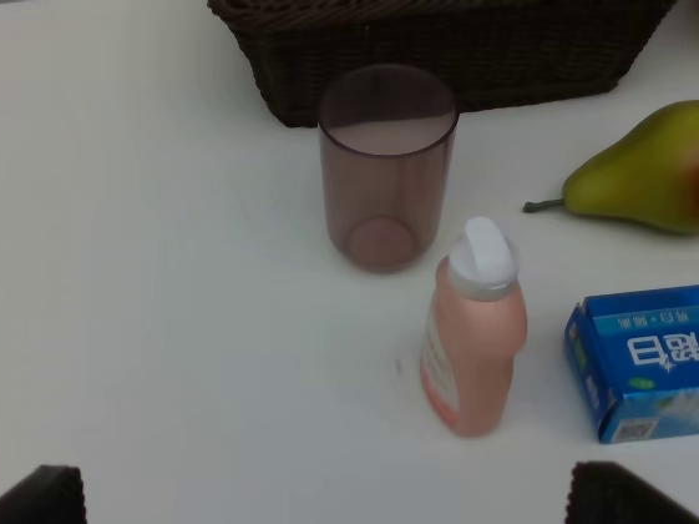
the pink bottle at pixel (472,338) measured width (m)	0.036
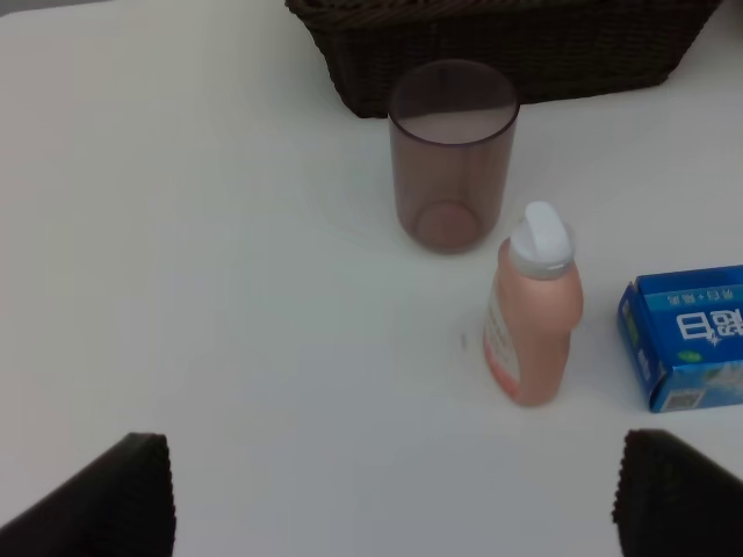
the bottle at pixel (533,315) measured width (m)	0.046
